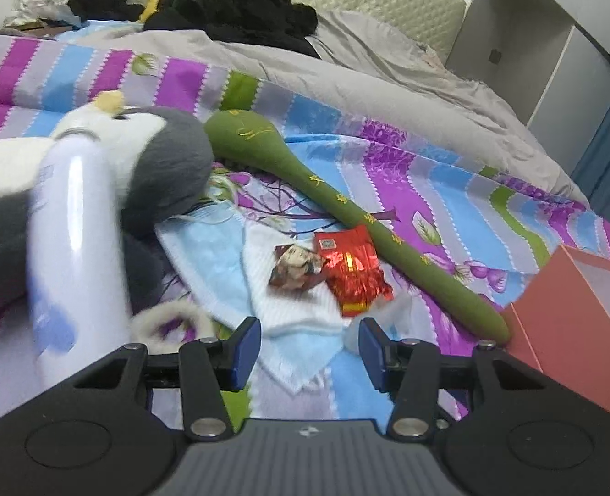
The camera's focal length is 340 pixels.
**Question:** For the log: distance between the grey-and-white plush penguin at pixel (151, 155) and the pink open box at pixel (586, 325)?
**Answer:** About 39.1 cm apart.

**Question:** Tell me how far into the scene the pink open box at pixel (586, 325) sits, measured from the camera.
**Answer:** Roughly 22.0 cm.

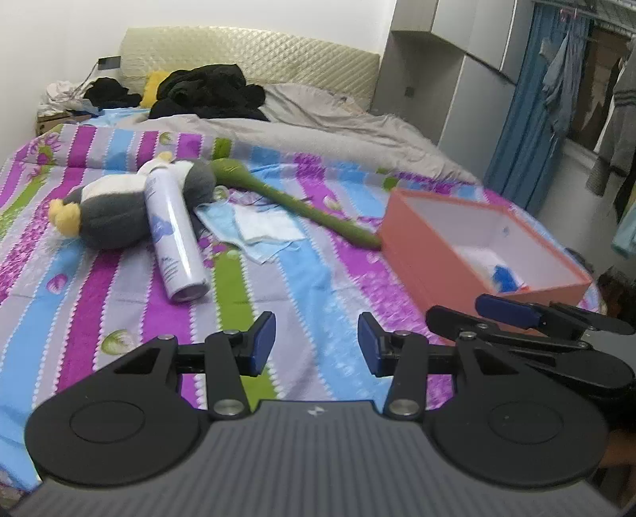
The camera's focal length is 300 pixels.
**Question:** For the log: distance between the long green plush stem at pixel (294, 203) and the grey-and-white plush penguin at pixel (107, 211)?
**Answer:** About 38.2 cm apart.

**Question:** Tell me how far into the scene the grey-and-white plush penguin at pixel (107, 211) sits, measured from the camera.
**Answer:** Roughly 35.4 cm.

